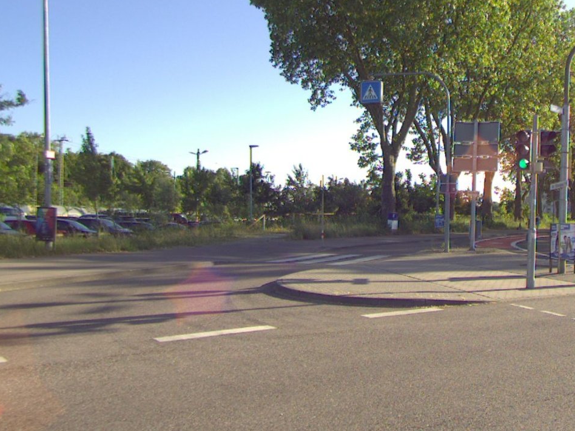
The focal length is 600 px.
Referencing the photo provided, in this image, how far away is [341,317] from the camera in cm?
828

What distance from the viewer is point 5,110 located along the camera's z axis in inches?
785

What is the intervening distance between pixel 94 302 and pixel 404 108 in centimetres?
3094

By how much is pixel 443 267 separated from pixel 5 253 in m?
11.1

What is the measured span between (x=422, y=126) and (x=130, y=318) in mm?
39597

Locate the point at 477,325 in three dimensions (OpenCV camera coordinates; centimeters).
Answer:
(255, 142, 774)

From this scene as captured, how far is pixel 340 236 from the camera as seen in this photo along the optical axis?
28.4m

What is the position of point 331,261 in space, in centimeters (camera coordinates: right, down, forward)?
(126, 123, 1655)

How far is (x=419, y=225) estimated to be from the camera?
38.8m

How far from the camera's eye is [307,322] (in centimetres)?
797

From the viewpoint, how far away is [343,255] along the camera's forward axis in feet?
61.6

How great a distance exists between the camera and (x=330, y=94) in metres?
41.2

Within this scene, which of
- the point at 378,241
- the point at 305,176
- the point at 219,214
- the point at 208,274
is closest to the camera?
the point at 208,274

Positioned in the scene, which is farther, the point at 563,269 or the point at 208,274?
the point at 563,269

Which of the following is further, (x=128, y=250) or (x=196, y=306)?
(x=128, y=250)

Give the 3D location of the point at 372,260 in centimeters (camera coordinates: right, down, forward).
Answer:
(239, 121, 1635)

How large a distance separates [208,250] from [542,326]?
43.4 ft

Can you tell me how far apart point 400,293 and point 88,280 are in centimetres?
630

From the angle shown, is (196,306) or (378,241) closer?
(196,306)

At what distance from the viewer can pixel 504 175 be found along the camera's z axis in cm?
6246

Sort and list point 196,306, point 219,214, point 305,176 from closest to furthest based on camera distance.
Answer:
point 196,306
point 219,214
point 305,176

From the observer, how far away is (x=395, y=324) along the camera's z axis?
25.4 feet

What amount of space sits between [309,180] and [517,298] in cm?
4001
